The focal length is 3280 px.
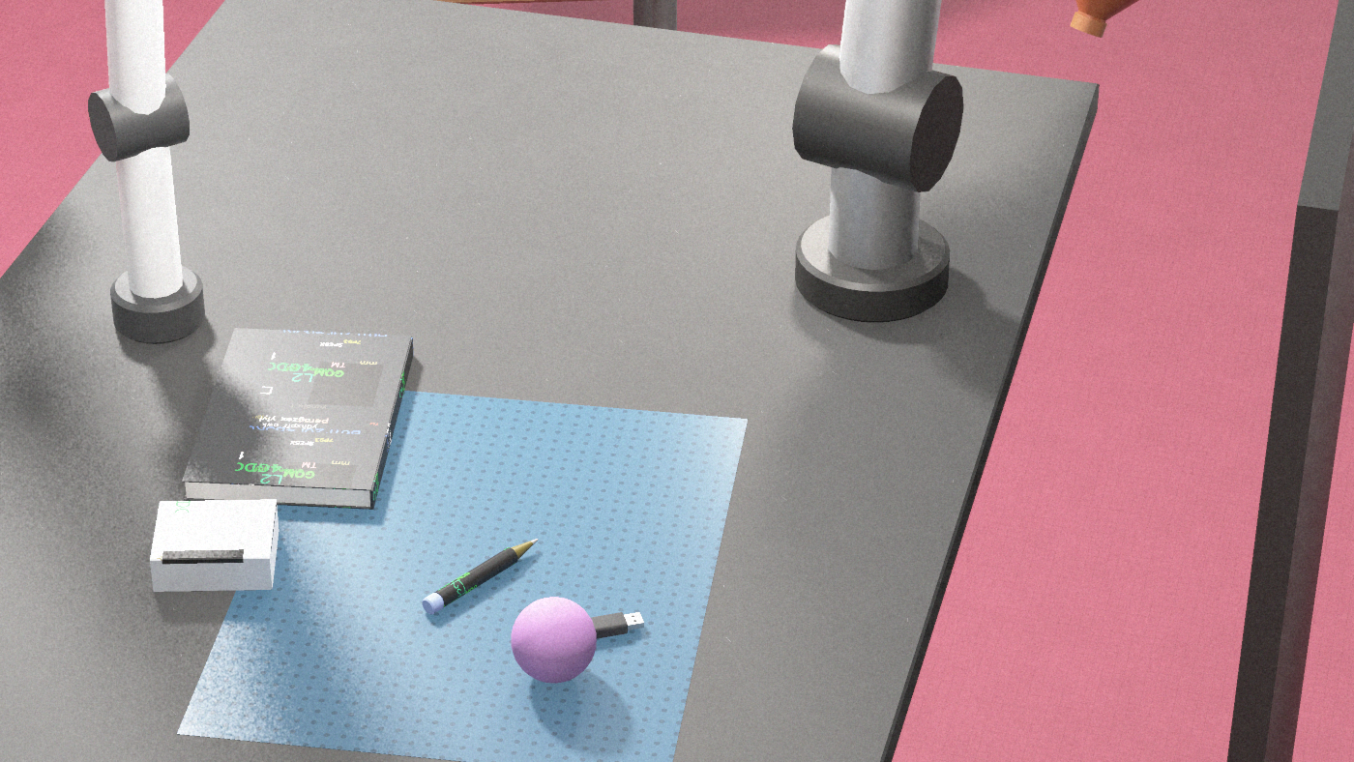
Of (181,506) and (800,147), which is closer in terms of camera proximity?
(181,506)

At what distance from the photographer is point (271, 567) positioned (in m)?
2.255

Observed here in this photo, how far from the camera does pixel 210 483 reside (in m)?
2.336

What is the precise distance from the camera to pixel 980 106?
2825 millimetres

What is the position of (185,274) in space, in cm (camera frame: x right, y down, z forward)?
(-38.0, -8.3, 253.3)

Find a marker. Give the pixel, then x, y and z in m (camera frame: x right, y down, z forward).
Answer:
(475, 577), at (-0.139, 0.135, 2.255)

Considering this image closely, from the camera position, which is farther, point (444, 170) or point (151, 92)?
point (444, 170)

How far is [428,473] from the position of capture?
2.375m

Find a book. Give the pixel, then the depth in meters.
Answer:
(301, 419), 2.401 meters

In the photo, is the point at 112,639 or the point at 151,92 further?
the point at 151,92

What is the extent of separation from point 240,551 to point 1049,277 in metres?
1.930

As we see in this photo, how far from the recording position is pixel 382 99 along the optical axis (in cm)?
283.4

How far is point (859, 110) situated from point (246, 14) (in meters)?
0.737

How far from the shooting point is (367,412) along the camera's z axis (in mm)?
2408

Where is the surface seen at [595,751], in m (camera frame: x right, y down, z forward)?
(-0.053, 0.240, 2.120)

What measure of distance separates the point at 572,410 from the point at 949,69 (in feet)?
2.024

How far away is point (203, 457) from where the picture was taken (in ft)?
7.744

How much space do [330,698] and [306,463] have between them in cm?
24.6

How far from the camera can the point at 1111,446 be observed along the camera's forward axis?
3.712m
